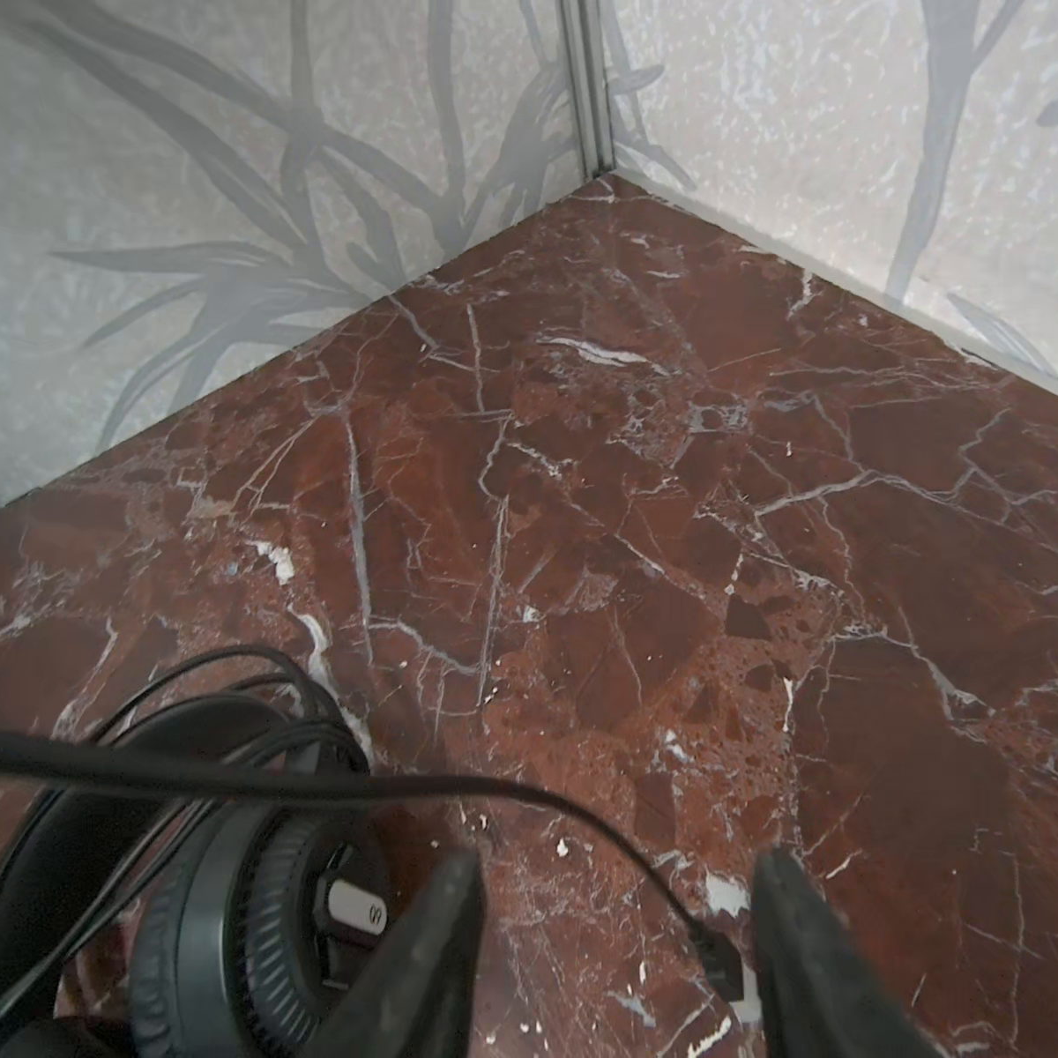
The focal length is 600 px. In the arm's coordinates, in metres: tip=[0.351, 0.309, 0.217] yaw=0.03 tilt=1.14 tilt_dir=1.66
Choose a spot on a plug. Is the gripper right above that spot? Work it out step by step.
Plug: at (722, 964)
Spot straight below the gripper: (669, 974)
Error right in the picture ≈ 0.023 m
Error up in the picture ≈ 0.002 m
Picture right, in the arm's axes = (cos(yaw), sin(yaw)) = (cos(0.03), sin(0.03)) = (1.000, 0.030)
Picture up, in the arm's axes = (-sin(yaw), cos(yaw)) = (-0.030, 1.000)
Move = error right · picture right + error up · picture up = 0.023 · (1.000, 0.030) + 0.002 · (-0.030, 1.000) = (0.023, 0.003) m
Goal = tip + move = (0.351, 0.309) + (0.023, 0.003) = (0.374, 0.312) m
Length of the move = √(0.023² + 0.003²) = 0.023 m
Lined up (within 0.02 m)? 0.023 ≥ 0.02, so no
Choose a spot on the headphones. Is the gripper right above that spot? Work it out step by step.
Headphones: at (270, 897)
Spot straight below the gripper: (669, 974)
Error right in the picture ≈ -0.134 m
Error up in the picture ≈ 0.018 m
Picture right, in the arm's axes = (cos(yaw), sin(yaw)) = (cos(0.03), sin(0.03)) = (1.000, 0.030)
Picture up, in the arm's axes = (-sin(yaw), cos(yaw)) = (-0.030, 1.000)
Move = error right · picture right + error up · picture up = -0.134 · (1.000, 0.030) + 0.018 · (-0.030, 1.000) = (-0.135, 0.014) m
Goal = tip + move = (0.351, 0.309) + (-0.135, 0.014) = (0.216, 0.323) m
Length of the move = √((-0.135)² + 0.014²) = 0.136 m
Lined up (within 0.02 m)? 0.136 ≥ 0.02, so no
